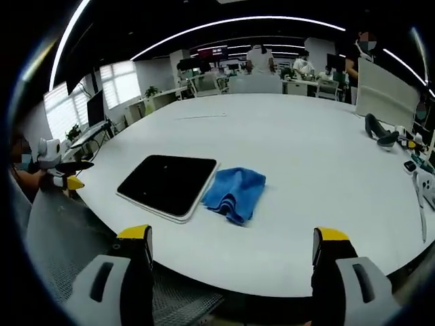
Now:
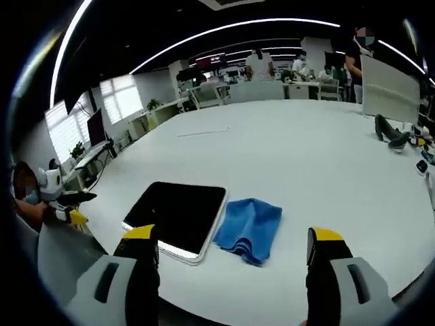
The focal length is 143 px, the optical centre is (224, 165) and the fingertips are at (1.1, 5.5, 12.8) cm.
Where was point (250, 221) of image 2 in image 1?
[236, 185]
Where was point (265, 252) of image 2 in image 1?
[248, 212]
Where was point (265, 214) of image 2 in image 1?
[250, 179]
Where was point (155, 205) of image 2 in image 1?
[149, 175]
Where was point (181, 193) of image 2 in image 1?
[175, 164]
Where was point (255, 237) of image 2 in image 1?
[240, 198]
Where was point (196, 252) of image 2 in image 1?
[183, 212]
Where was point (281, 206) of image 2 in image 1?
[264, 175]
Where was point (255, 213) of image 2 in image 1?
[242, 179]
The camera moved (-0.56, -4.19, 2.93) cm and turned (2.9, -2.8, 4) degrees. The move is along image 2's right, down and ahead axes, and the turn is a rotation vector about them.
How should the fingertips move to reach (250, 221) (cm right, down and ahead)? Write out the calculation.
In image 1: (236, 185)
Lens distortion: too large to triangulate
Depth by eye: about 19.7 cm
Right of the camera: about 3.8 cm
Down from the camera: about 8.4 cm
From the fingertips = (right, down, depth) - fingertips = (3.8, 8.4, 19.7) - (1.1, 5.5, 12.8) = (2.7, 2.9, 6.9) cm
Between the fingers? no
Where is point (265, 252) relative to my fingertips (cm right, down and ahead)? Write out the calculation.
In image 1: (248, 212)
Lens distortion: too large to triangulate
Depth by eye: about 16.0 cm
Right of the camera: about 5.5 cm
Down from the camera: about 11.7 cm
From the fingertips = (right, down, depth) - fingertips = (5.5, 11.7, 16.0) - (1.1, 5.5, 12.8) = (4.4, 6.2, 3.2) cm
Between the fingers? no
